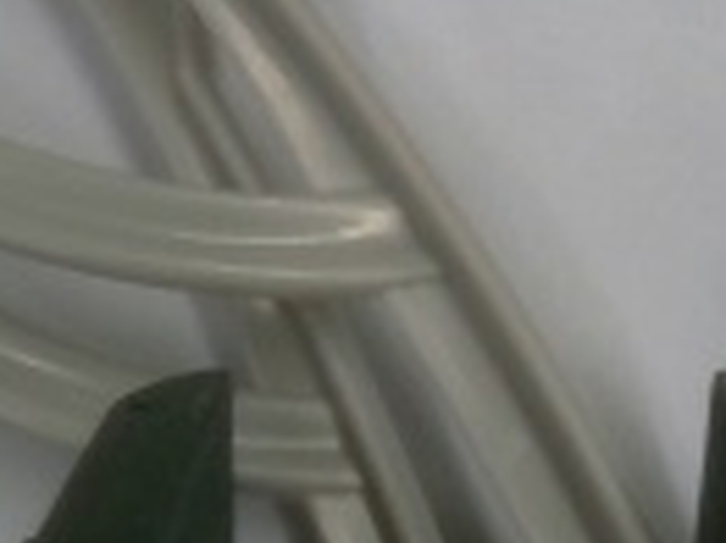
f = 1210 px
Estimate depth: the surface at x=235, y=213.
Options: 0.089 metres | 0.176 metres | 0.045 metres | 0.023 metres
0.089 metres

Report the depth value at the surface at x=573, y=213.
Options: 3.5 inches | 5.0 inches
5.0 inches

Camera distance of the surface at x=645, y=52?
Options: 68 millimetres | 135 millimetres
135 millimetres

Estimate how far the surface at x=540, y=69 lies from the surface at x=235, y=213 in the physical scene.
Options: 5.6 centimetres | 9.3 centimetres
5.6 centimetres

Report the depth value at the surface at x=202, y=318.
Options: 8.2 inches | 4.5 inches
4.5 inches

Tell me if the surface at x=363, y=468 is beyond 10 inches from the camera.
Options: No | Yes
No

